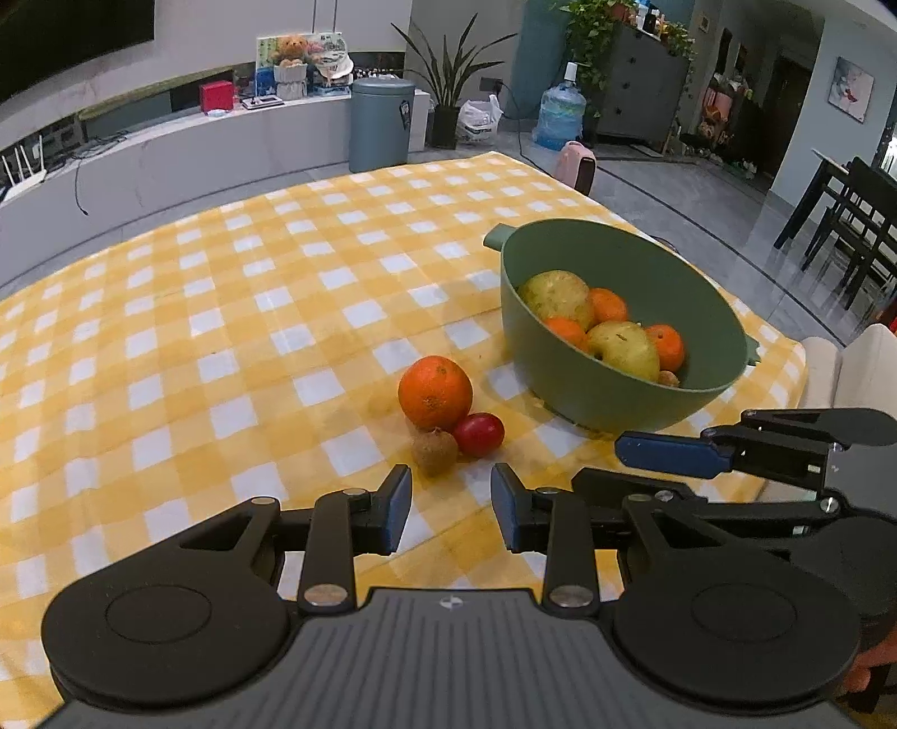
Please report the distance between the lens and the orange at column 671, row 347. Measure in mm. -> 305 mm
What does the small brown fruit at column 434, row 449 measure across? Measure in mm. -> 26 mm
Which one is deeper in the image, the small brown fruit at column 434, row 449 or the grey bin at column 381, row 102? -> the grey bin
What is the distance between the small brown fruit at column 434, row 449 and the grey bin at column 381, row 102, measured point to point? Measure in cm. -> 154.3 cm
